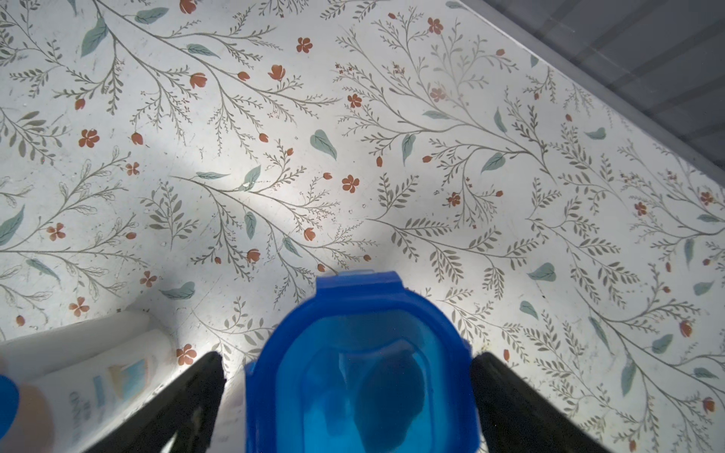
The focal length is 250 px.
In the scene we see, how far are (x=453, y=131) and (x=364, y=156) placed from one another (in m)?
0.101

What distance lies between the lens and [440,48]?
28.1 cm

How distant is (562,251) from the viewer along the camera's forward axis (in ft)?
0.892

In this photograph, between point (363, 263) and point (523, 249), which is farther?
point (523, 249)

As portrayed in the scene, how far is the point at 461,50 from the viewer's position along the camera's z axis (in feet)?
0.933

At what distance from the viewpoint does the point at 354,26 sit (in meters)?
0.271

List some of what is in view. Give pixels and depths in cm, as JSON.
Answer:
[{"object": "pale labelled bottle", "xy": [97, 386], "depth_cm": 13.7}]

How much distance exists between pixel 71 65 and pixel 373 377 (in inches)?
13.93

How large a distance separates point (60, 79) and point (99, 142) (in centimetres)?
6.6

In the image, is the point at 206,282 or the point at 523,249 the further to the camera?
the point at 523,249

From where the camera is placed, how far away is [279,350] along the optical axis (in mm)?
86

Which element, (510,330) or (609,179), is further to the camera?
(609,179)

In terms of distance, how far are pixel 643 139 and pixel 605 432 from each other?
306mm

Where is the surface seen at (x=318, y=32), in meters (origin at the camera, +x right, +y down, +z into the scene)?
(-0.034, -0.186, 0.266)

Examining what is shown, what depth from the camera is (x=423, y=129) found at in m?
0.268

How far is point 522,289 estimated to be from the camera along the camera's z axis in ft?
0.859

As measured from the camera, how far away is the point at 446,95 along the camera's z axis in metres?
0.276

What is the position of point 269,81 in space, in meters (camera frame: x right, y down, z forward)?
(-0.081, -0.131, 0.254)
